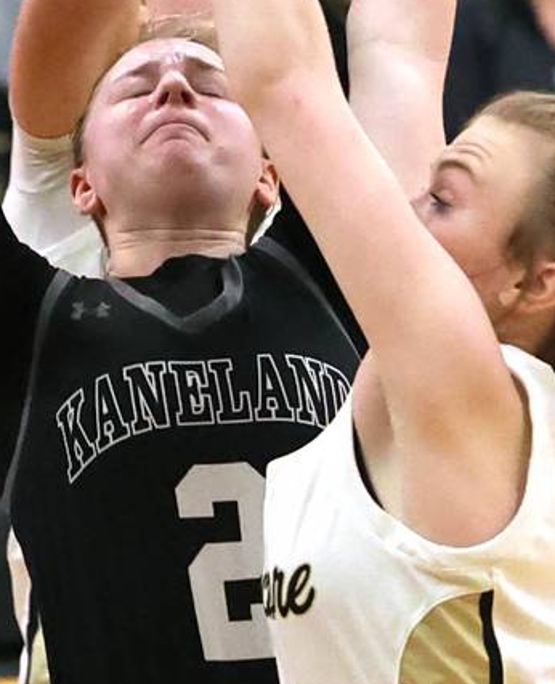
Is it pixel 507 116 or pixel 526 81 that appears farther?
pixel 526 81

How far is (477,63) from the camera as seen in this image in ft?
38.9

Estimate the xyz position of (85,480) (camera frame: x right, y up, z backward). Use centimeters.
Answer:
(-20, -14, -546)

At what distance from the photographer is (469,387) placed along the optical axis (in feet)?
15.8

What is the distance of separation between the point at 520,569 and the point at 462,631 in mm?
82

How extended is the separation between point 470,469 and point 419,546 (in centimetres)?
9

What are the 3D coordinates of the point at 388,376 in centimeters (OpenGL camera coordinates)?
(10, -3, -478)

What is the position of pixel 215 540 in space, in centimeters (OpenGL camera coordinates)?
(-6, -20, -543)

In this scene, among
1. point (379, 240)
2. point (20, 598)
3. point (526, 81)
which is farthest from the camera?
point (526, 81)

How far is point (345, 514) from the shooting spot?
16.2 feet

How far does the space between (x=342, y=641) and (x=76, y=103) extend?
1.25 metres

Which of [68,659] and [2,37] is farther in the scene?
[2,37]

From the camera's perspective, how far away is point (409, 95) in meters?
5.78

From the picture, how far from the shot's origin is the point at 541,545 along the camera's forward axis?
4922 mm

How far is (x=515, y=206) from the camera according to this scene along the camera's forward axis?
512cm

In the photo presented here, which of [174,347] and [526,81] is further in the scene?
[526,81]

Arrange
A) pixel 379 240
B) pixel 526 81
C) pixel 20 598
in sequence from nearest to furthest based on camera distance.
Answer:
pixel 379 240
pixel 20 598
pixel 526 81

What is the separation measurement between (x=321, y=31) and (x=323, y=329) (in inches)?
33.2

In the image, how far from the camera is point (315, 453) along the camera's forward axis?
5.11 m

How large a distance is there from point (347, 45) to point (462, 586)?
1.42 metres

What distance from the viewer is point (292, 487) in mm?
5111

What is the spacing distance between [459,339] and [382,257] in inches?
4.1

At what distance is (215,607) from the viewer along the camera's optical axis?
213 inches
